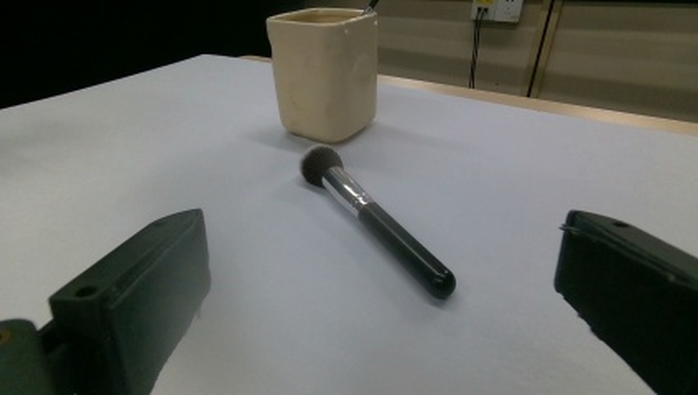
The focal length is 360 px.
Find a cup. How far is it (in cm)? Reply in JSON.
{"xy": [323, 38], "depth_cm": 28.9}
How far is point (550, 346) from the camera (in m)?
0.170
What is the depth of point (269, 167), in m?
0.318
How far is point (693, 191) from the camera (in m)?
0.265
